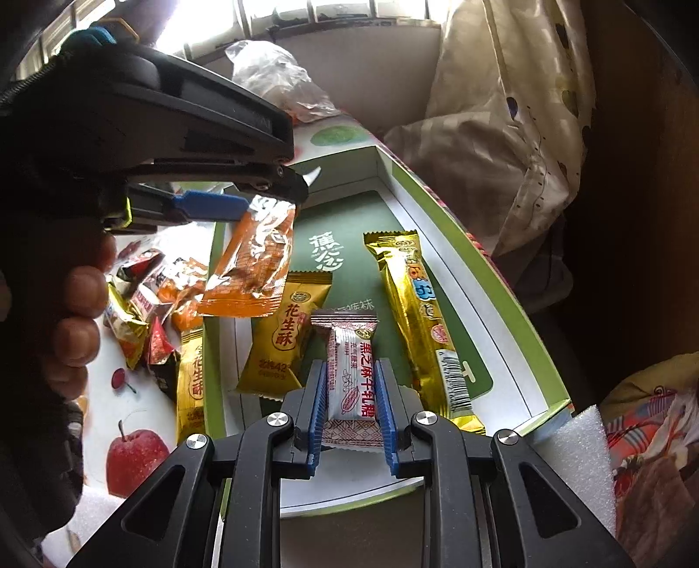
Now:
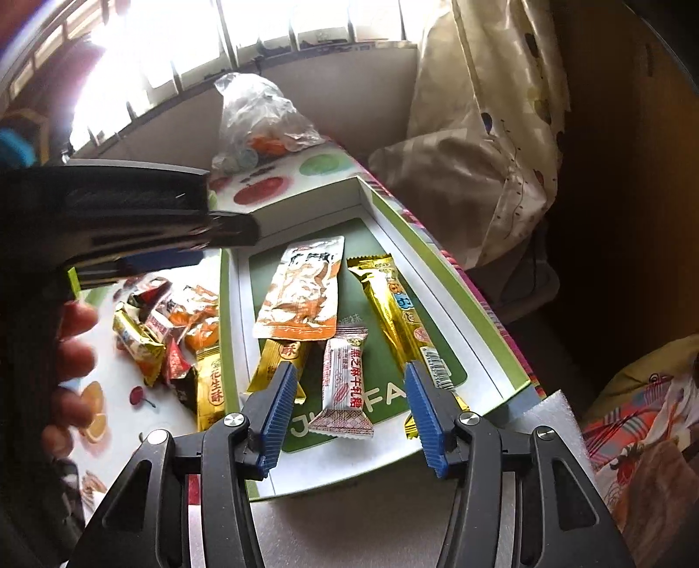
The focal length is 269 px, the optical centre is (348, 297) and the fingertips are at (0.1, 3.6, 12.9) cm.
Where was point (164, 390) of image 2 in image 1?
[145, 375]
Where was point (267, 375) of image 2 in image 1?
[259, 369]
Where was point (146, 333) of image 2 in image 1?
[131, 310]
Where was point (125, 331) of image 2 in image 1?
[110, 307]
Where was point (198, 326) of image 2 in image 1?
[186, 303]
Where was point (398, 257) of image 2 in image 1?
[421, 236]
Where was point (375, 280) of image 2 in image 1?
[394, 261]
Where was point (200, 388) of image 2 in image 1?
[181, 376]
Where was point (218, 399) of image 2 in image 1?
[199, 392]
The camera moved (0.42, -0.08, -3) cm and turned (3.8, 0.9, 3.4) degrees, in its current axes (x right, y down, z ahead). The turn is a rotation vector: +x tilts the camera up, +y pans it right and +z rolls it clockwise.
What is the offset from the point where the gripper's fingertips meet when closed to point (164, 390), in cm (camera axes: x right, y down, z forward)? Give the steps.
Match in image 1: (145, 375)
Lens distortion: too large to triangulate
Depth ≈ 17.2 cm
Right of the camera ≈ -15.0 cm
Down from the camera ≈ 7.6 cm
From the fingertips = (right, down, depth) - fingertips = (-15.0, 7.6, 17.2) - (0.1, 3.6, 12.9) = (-15.1, 4.0, 4.3) cm
Would the fingertips close on that exact spot? no
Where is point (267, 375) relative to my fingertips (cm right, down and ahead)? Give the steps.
Match in image 1: (259, 369)
Lens distortion: small
With the camera's turn undone = (259, 369) rotated by (-3.8, -0.9, -3.4) degrees = (257, 394)
Shift in y = 394 - 375 = 19 px
Pixels from centre = 394 - 297 = 97 px
Depth = (focal length × move down - pixels from centre × move ahead) / shift = (269 × (-0.08) - 97 × (-3)) / 19 = (-21.52 - (-291)) / 19 = 269.48 / 19 = 14.2 cm
Right of the camera ≈ -4.5 cm
Down from the camera ≈ 4.3 cm
From the fingertips = (right, down, depth) - fingertips = (-4.5, 4.3, 14.2) - (0.1, 3.6, 12.9) = (-4.6, 0.7, 1.3) cm
Would the fingertips close on that exact spot? maybe
